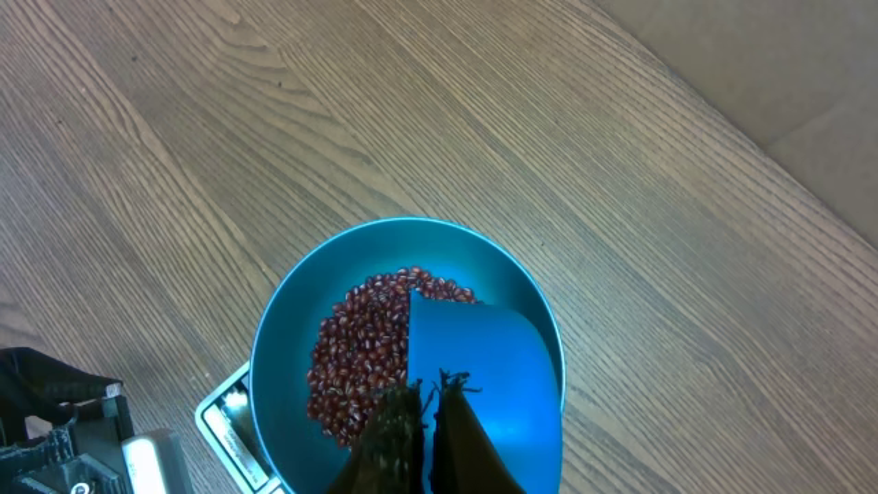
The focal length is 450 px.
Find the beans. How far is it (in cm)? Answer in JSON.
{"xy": [365, 342], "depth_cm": 28.7}
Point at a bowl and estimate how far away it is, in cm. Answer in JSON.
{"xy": [279, 371], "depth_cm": 25.8}
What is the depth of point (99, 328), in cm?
33.9
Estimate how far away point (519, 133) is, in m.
0.378
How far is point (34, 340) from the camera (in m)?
0.337
